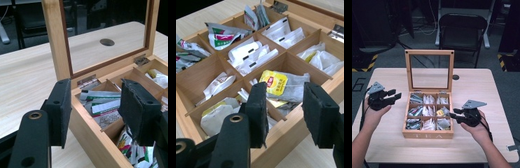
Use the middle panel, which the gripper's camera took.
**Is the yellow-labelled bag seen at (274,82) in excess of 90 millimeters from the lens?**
Yes

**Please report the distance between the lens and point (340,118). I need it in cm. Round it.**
About 7 centimeters from the camera.

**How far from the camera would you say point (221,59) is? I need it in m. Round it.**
About 0.22 meters from the camera.

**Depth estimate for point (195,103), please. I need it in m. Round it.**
Depth: 0.25 meters.

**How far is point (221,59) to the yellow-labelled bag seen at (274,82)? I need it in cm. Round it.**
Approximately 9 centimeters.

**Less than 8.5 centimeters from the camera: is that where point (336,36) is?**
No

